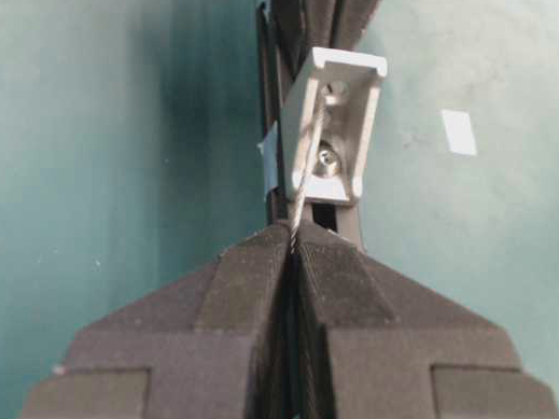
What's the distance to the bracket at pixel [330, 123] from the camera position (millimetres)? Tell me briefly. Depth: 183 mm.
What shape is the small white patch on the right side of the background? It is a four-sided patch, roughly a slanted rectangle.
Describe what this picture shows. Dark gripper fingers hold a thin whitish wire-like strand in front of a silver-grey bracket with a screw in it, above a blue-green surface.
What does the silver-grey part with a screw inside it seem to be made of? Metal, possibly aluminium
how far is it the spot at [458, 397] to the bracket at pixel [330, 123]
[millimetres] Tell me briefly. Best guess: 114 mm.
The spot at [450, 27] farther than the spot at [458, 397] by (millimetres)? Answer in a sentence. Depth difference is 192 mm.
